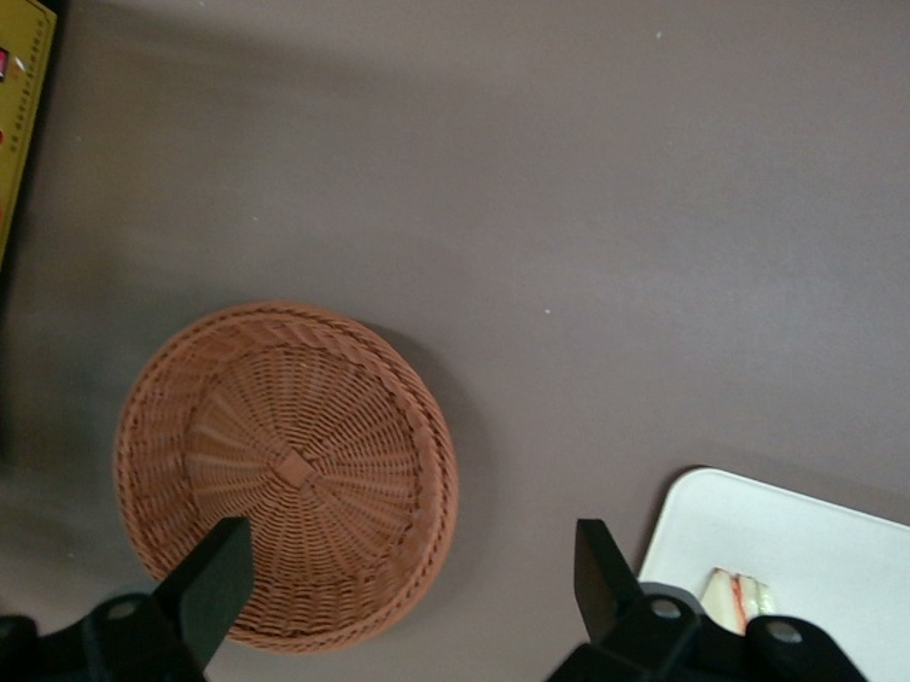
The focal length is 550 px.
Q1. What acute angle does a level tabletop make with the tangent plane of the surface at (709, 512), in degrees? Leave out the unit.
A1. 1

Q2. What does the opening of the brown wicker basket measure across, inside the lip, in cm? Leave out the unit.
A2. 27.1

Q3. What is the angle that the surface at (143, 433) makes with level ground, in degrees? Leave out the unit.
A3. 57

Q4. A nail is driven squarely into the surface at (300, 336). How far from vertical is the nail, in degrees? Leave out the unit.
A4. 57

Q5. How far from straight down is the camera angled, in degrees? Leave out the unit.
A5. 8

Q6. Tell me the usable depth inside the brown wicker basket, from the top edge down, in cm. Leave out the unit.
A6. 4.6

